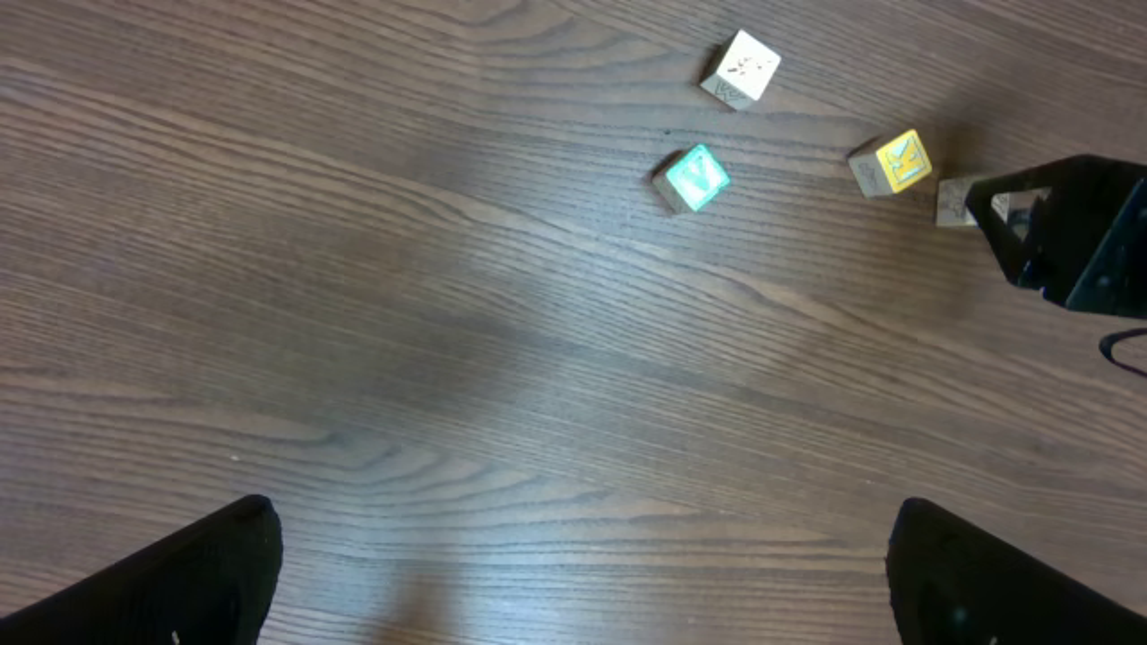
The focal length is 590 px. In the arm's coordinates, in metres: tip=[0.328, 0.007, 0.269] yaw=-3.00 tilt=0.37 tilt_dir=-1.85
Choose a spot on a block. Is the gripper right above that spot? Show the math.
Block: at (742, 68)
Where the gripper would land: (505, 325)
Offset right in the image ≈ 0.136 m
Offset up in the image ≈ 0.153 m
Image right, in the arm's axes = (cos(yaw), sin(yaw)) = (cos(-3.00), sin(-3.00)) = (-0.990, -0.141)
Image up, in the arm's axes = (-sin(yaw), cos(yaw)) = (0.141, -0.990)
Move = offset right · image right + offset up · image up = 0.136 · (-0.990, -0.141) + 0.153 · (0.141, -0.990) = (-0.113, -0.171) m
Target = tip + move = (0.328, 0.007) + (-0.113, -0.171) = (0.215, -0.164) m
Length of the move = √((-0.113)² + (-0.171)²) = 0.205 m
Lined up (within 0.02 m)? 0.205 ≥ 0.02, so no
